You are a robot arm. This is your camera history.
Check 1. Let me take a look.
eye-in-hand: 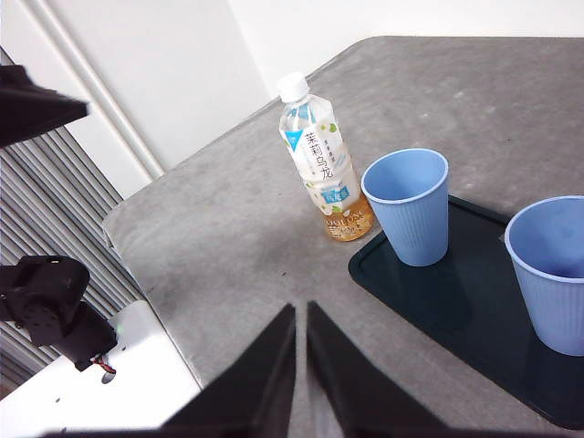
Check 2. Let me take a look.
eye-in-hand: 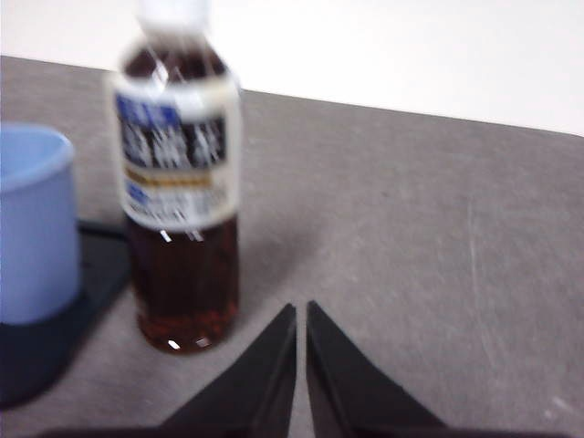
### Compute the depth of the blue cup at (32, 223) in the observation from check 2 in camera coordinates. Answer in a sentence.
From the lens, the blue cup at (32, 223) in the observation from check 2 is about 22.2 cm away.

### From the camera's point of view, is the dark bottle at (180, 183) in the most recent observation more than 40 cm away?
No.

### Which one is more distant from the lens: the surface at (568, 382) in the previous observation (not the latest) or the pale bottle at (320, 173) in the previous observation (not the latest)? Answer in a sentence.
Between the pale bottle at (320, 173) in the previous observation (not the latest) and the surface at (568, 382) in the previous observation (not the latest), the one that lies farther from the camera is the pale bottle at (320, 173) in the previous observation (not the latest).

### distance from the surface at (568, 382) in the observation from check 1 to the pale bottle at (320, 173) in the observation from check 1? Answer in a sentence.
The segment joining the surface at (568, 382) in the observation from check 1 and the pale bottle at (320, 173) in the observation from check 1 has a length of 28.0 cm.

